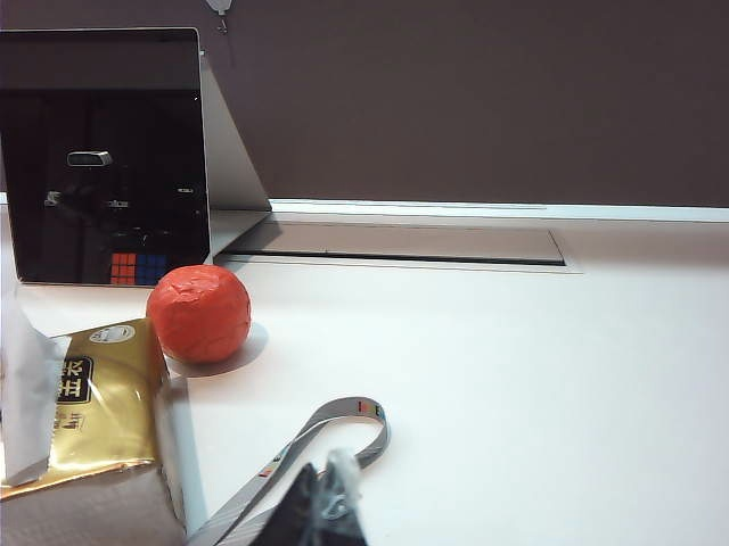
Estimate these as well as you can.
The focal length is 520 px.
So how far away from us is the lanyard at (336, 408) in this picture? Report lengths in centimetres. Just the number.
34.1
How far apart are the lanyard at (336, 408) and the orange ball at (198, 313) in real space, point to point? Report lengths in centimetres. Just the number.
11.4
Is the orange ball at (198, 313) less than 20 centimetres away from where the picture was taken? (yes/no)
No.
